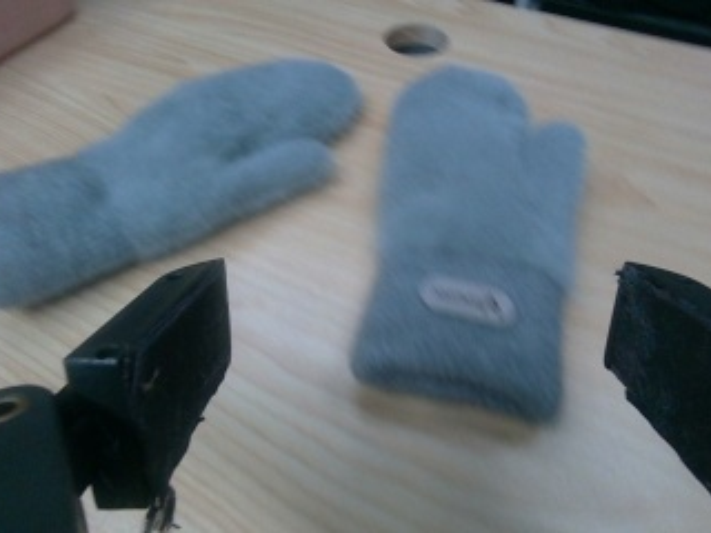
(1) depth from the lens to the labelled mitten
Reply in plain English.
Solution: Roughly 220 millimetres.
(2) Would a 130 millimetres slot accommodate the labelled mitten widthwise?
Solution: yes
